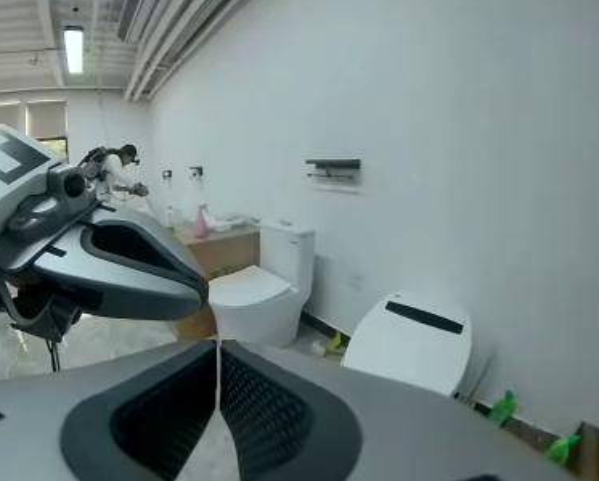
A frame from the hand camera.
point (39, 301) to point (142, 49) dist (m) = 3.45
camera-to-point (39, 301) distance (m) = 0.09
far object point (145, 285) vs point (355, 152) = point (355, 152)
viewer distance to point (299, 180) (m) = 1.58
direct distance point (84, 324)–point (299, 180) (m) = 1.87
nearer item, point (84, 324) vs point (142, 49) = point (84, 324)
